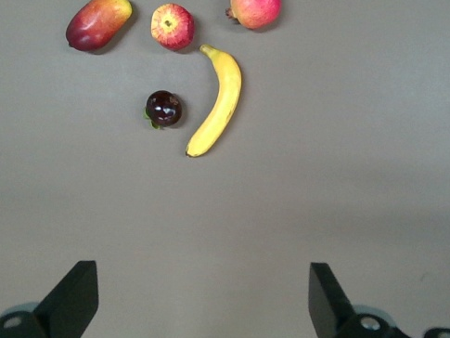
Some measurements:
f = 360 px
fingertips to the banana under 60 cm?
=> yes
